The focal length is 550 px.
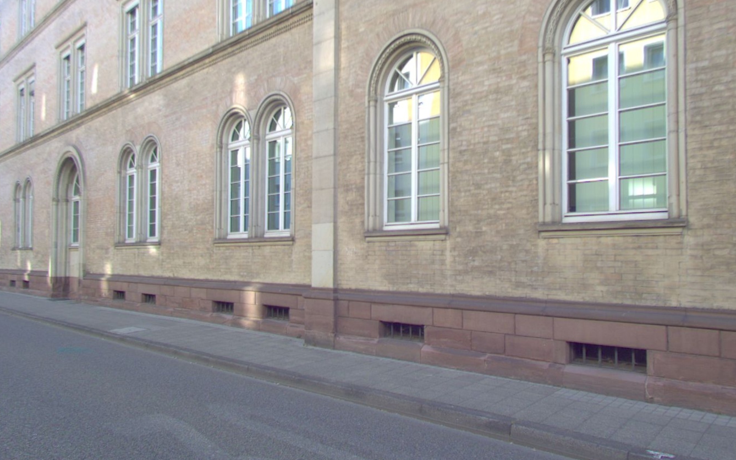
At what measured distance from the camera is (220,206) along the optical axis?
12.0 meters

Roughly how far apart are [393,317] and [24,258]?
19.8 m

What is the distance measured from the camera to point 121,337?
34.6 ft

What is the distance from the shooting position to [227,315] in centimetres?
1167

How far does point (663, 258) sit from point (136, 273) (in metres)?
12.9

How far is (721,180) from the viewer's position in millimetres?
5228

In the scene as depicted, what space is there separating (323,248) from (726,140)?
5.66 metres

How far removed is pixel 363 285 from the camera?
8450mm

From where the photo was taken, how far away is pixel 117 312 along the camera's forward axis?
14.7 meters

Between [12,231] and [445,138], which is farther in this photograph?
[12,231]

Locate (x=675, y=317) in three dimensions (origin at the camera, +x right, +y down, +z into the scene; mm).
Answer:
(3030, 835, 5424)

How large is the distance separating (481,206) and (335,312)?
297 centimetres

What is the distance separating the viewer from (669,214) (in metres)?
5.74

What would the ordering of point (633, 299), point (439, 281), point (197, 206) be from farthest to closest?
point (197, 206)
point (439, 281)
point (633, 299)

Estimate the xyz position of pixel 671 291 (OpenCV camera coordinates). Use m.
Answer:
(3.02, 0.59, 5.48)

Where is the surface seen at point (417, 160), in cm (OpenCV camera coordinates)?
(72, -99, 809)

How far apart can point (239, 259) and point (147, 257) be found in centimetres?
430

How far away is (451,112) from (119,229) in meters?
11.8

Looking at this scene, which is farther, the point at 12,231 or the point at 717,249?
the point at 12,231

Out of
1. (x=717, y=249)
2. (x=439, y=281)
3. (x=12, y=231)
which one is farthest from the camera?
(x=12, y=231)

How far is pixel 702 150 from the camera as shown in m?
5.35

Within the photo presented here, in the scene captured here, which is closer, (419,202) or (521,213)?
(521,213)

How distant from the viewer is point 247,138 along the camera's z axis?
11.9 metres
